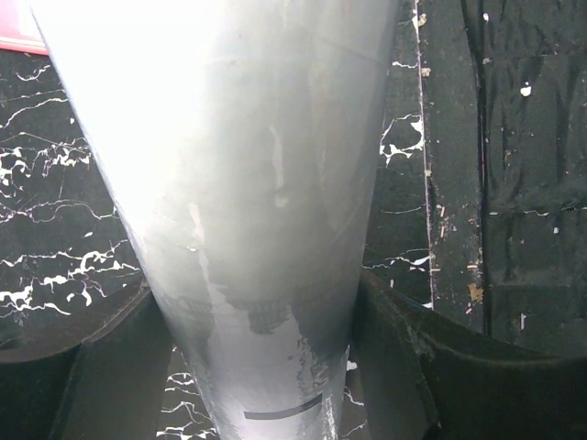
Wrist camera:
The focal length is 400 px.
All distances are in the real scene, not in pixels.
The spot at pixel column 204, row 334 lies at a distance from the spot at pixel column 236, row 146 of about 5 centimetres.
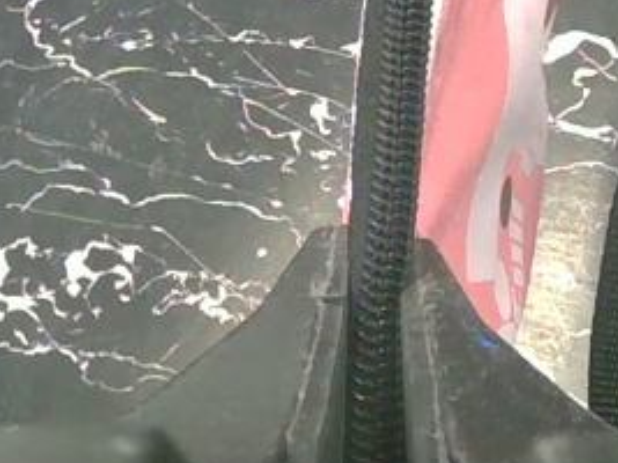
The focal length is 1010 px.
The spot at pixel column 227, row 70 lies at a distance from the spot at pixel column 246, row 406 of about 49 centimetres.
